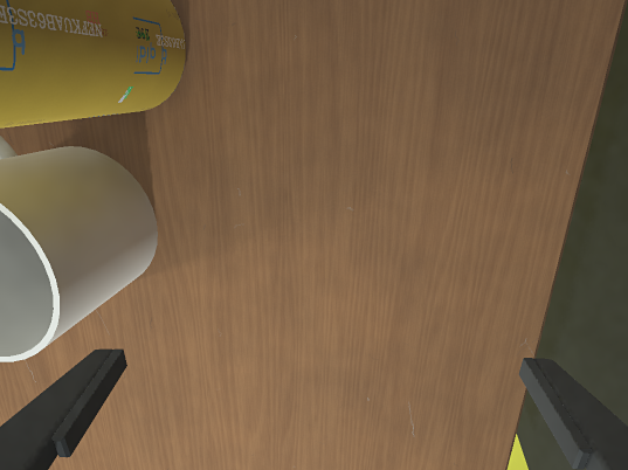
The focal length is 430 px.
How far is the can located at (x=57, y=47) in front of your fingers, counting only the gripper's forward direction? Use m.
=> 0.071 m.
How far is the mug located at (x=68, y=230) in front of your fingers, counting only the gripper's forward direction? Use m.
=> 0.098 m.
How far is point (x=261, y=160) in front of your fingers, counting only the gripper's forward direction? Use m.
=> 0.153 m.
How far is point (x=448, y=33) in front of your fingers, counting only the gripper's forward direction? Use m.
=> 0.144 m.
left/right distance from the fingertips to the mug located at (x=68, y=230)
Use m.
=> 0.115 m to the left.
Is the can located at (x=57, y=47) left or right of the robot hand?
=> Left.
